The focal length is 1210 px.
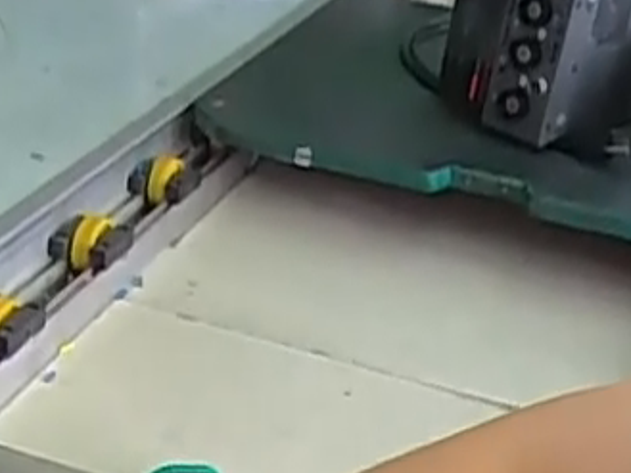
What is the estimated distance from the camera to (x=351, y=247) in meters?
1.043

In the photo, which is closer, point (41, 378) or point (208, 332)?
point (41, 378)

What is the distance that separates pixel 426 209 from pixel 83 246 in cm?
33.3

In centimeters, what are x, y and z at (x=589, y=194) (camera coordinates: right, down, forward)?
(25.3, -3.9, 112.4)

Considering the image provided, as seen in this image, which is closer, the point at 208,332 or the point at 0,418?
the point at 0,418

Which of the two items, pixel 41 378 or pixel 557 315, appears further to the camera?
pixel 557 315

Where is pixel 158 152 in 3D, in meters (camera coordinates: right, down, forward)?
(-0.150, -0.080, 1.151)

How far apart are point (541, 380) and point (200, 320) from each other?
28.5cm

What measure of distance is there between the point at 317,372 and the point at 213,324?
0.323ft

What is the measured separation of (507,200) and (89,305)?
41.0 cm

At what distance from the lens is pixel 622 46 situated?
1.288 m

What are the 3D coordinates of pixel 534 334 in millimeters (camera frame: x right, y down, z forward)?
(180, 80, 1000)

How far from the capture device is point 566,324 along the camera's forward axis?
3.311 ft

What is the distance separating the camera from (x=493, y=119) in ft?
4.129

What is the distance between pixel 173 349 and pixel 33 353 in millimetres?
133

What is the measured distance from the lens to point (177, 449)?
0.917m

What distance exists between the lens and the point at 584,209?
1118mm

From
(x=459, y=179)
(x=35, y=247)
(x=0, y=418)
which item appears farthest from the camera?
(x=459, y=179)

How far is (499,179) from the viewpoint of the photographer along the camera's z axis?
114.1 cm

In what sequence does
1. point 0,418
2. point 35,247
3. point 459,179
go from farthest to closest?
point 459,179 > point 35,247 > point 0,418

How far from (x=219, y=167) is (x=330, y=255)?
0.201 meters

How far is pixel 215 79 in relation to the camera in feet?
4.480

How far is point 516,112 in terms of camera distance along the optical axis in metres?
1.239
